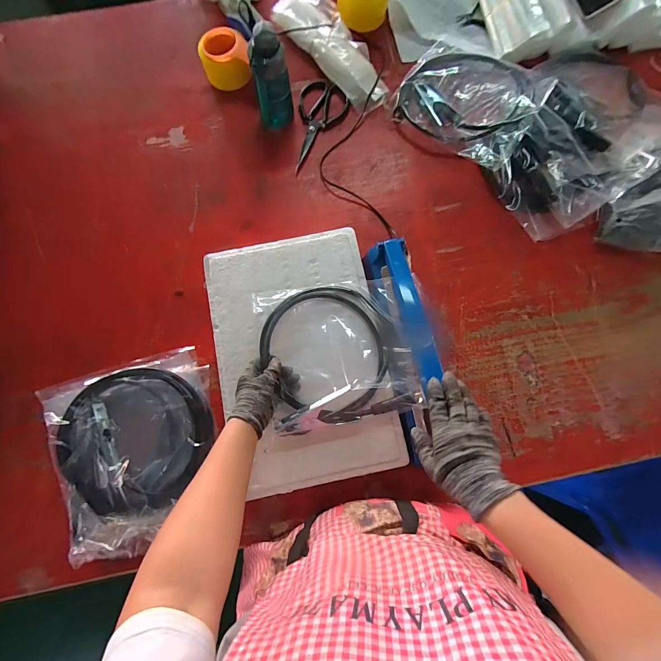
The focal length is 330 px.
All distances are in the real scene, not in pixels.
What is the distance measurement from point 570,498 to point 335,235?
87.3cm

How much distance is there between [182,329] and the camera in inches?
25.01

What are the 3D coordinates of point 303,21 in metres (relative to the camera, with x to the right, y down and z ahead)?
(-0.059, -0.677, 0.719)

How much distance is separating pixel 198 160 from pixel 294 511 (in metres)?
0.716

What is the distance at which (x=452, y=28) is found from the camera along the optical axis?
756mm

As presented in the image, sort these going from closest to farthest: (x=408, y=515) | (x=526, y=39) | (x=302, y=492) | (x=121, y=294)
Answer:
(x=408, y=515)
(x=302, y=492)
(x=121, y=294)
(x=526, y=39)

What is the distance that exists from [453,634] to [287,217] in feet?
2.169

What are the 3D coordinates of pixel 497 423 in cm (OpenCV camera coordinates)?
(30.4, 16.8, 59.5)

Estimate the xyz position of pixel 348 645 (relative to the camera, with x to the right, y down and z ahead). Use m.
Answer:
(0.012, 0.211, 0.219)

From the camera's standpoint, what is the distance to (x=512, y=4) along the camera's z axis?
2.360 ft

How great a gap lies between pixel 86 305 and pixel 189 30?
0.672 m

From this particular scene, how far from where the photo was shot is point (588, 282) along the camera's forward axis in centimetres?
65.4

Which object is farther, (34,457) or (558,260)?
(558,260)

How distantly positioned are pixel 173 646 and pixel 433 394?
0.344 metres

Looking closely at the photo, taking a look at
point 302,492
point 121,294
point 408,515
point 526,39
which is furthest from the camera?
point 526,39

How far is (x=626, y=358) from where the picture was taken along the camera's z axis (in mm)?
611

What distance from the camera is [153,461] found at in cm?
52.8

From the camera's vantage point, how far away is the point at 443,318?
2.100 feet

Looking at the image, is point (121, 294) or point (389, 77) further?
point (389, 77)

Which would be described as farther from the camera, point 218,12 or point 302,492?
point 218,12

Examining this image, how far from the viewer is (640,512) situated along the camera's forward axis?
760mm

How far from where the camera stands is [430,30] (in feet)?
2.468

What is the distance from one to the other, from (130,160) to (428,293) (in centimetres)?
67.8
